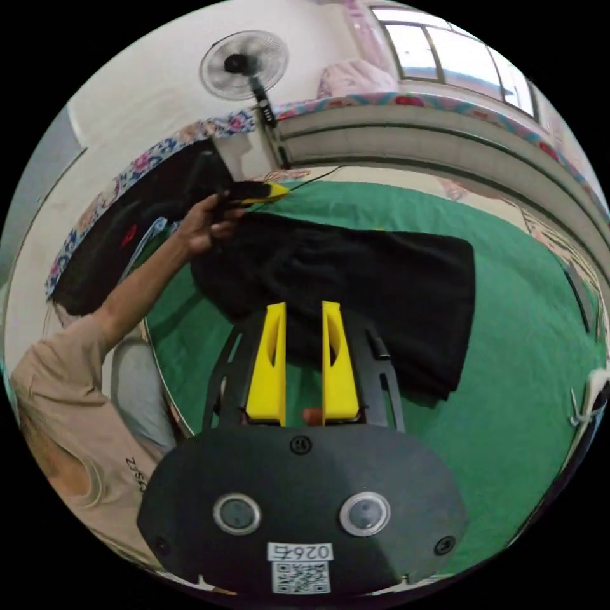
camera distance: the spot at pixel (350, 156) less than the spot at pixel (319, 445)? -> No
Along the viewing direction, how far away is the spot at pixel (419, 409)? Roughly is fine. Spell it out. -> Eighteen centimetres
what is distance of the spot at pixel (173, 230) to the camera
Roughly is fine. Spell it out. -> Fifty-one centimetres
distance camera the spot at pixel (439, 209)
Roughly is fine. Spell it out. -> Thirty-four centimetres
